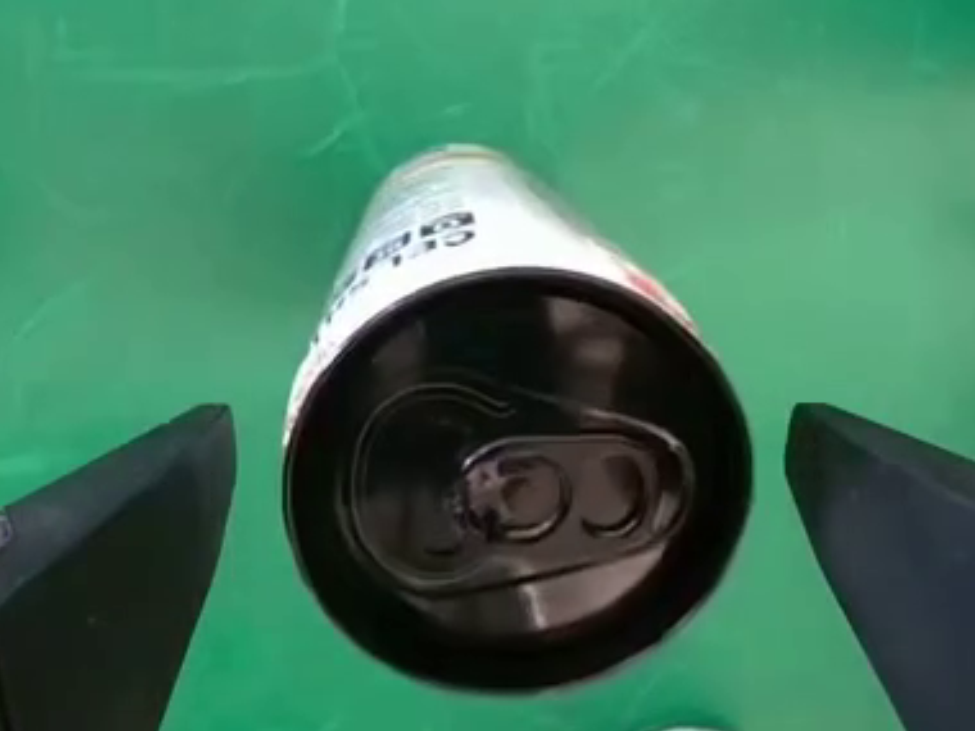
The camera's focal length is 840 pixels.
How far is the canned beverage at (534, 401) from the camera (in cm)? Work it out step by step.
Actual span ~ 5.3 cm
Edge pixels: (344, 632), (642, 272)
Span in pixels = sqrt((642 - 344)**2 + (632 - 272)**2) = 467 px
Depth = focal length * actual span / span in pixels = 840 * 5.3 / 467 = 9.5 cm
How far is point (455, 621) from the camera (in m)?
0.098
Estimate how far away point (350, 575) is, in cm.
9.5
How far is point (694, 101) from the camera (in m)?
0.238
